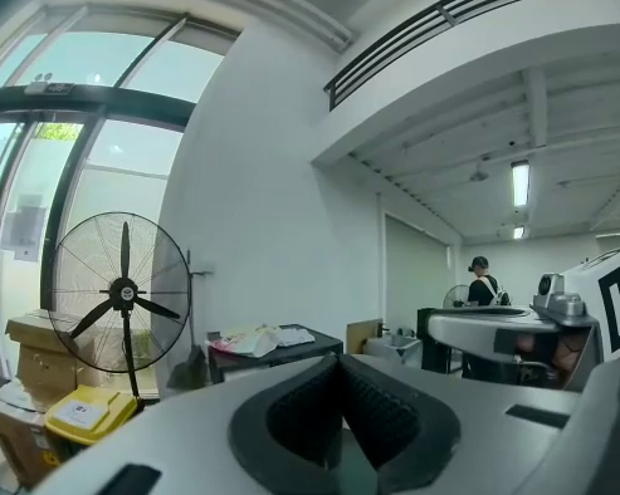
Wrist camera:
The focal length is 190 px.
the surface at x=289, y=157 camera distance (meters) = 1.71
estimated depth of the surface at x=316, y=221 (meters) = 1.80
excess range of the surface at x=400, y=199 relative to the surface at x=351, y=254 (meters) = 0.70
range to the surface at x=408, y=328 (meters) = 2.81
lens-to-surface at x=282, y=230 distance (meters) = 1.59
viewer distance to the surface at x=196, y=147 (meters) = 1.26
